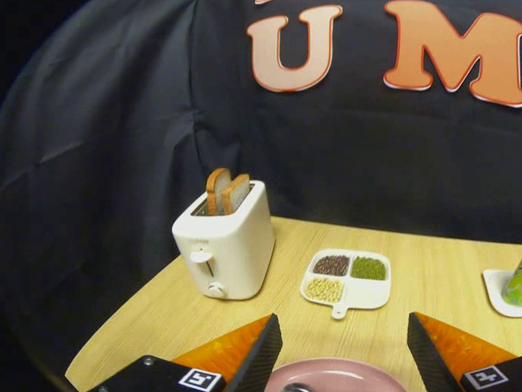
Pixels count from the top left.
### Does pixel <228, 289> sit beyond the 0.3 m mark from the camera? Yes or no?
yes

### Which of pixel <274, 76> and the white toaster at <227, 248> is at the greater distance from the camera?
pixel <274, 76>

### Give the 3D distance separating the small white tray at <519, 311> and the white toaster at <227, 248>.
0.511 m

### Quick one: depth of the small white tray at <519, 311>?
0.206 m

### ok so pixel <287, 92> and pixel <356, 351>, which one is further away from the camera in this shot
pixel <287, 92>

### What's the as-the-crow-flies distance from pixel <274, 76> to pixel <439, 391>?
0.785 m

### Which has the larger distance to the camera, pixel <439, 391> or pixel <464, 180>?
pixel <464, 180>

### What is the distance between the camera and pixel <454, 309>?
0.286 m

